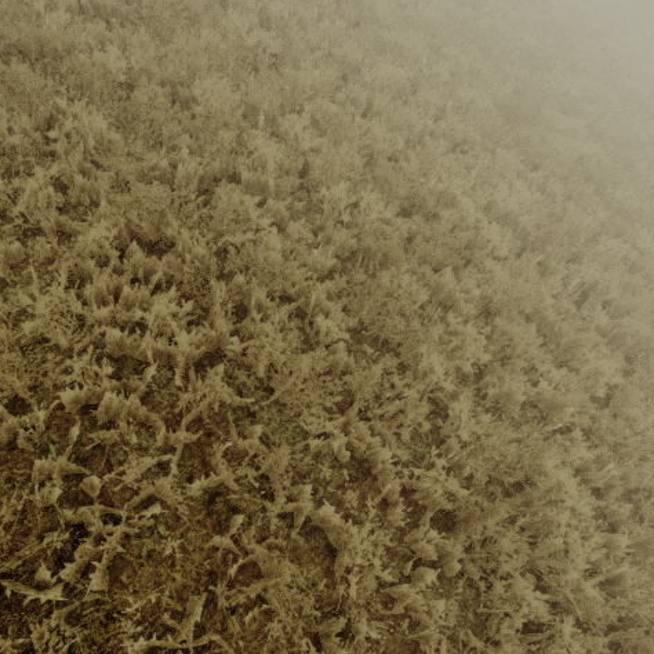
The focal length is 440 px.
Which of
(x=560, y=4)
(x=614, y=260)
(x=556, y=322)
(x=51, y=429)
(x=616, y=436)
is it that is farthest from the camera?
(x=560, y=4)

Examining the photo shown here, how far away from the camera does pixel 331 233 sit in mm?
4948

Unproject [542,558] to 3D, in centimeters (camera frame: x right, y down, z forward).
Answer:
(195, 207, 402)

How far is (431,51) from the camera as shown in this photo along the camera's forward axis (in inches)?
350

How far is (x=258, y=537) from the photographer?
3.34 m

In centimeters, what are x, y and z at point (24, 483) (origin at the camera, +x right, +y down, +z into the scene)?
(-203, 104, 302)

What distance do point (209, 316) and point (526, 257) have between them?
15.1 feet

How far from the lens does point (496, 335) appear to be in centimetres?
497

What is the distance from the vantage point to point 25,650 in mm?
2622

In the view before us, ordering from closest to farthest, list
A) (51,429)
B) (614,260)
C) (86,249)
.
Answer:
(51,429), (86,249), (614,260)

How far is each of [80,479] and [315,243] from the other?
125 inches

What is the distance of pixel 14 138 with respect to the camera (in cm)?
382

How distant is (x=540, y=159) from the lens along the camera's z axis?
25.1ft

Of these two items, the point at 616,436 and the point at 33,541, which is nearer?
the point at 33,541

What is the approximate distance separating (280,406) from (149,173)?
2.73 metres

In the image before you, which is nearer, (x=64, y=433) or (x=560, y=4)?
(x=64, y=433)

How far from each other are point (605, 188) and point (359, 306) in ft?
20.1

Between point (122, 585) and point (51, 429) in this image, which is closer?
point (122, 585)

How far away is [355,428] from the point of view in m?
3.84

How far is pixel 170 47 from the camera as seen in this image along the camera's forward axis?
5552mm

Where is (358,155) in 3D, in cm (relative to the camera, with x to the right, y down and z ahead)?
(41, -228, 576)

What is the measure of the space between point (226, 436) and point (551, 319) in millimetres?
4319

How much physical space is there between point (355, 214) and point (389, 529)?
11.0 feet
